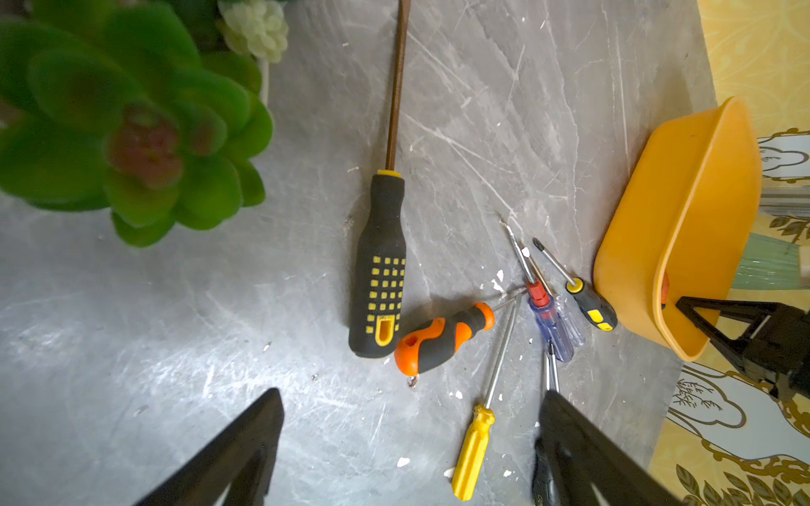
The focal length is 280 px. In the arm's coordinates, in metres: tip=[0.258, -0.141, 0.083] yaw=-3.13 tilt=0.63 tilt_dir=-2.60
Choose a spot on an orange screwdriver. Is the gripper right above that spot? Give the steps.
Orange screwdriver: pixel (428, 346)
Where the gripper would land: (333, 318)
Error right in the image ≈ 0.050 m
Error up in the image ≈ -0.020 m
Image right, in the arm's axes = (cos(yaw), sin(yaw)) = (cos(-3.13), sin(-3.13)) = (-1.000, -0.012)
Image up, in the arm's axes = (-sin(yaw), cos(yaw)) = (0.012, -1.000)
Move = error right × image right + error up × image up = 0.050 × (-1.000, -0.012) + (-0.020) × (0.012, -1.000) = (-0.050, 0.019) m
New position = tip + move = (0.258, -0.141) + (-0.050, 0.019) = (0.208, -0.122) m
Length of the move = √((-0.050)² + 0.019²) = 0.053 m
Lined up (within 0.02 m)? 0.053 ≥ 0.02, so no
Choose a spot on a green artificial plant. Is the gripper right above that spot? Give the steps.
Green artificial plant: pixel (141, 127)
Where the gripper would land: (333, 318)
Error right in the image ≈ -0.061 m
Error up in the image ≈ 0.080 m
Image right, in the arm's axes = (cos(yaw), sin(yaw)) = (cos(-3.13), sin(-3.13)) = (-1.000, -0.012)
Image up, in the arm's axes = (-sin(yaw), cos(yaw)) = (0.012, -1.000)
Move = error right × image right + error up × image up = -0.061 × (-1.000, -0.012) + 0.080 × (0.012, -1.000) = (0.062, -0.079) m
New position = tip + move = (0.258, -0.141) + (0.062, -0.079) = (0.320, -0.220) m
Length of the move = √(0.062² + (-0.079)²) = 0.100 m
Lined up (within 0.02 m)? 0.100 ≥ 0.02, so no
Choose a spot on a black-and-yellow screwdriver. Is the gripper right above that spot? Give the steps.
Black-and-yellow screwdriver: pixel (597, 310)
Where the gripper would land: (333, 318)
Error right in the image ≈ 0.268 m
Error up in the image ≈ -0.047 m (as if seen from straight overhead; perspective puts the point's pixel above the landing spot)
Image right, in the arm's axes = (cos(yaw), sin(yaw)) = (cos(-3.13), sin(-3.13)) = (-1.000, -0.012)
Image up, in the arm's axes = (-sin(yaw), cos(yaw)) = (0.012, -1.000)
Move = error right × image right + error up × image up = 0.268 × (-1.000, -0.012) + (-0.047) × (0.012, -1.000) = (-0.269, 0.044) m
New position = tip + move = (0.258, -0.141) + (-0.269, 0.044) = (-0.011, -0.097) m
Length of the move = √((-0.269)² + 0.044²) = 0.273 m
Lined up (within 0.02 m)? 0.273 ≥ 0.02, so no
